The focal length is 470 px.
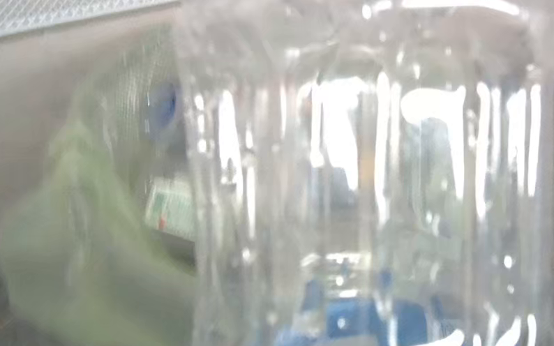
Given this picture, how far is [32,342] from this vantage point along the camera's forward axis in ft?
1.83

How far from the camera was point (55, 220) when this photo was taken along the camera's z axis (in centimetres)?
29.4

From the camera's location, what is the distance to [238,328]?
63 mm

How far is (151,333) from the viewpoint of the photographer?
27.0 centimetres

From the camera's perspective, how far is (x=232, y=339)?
6.4 cm
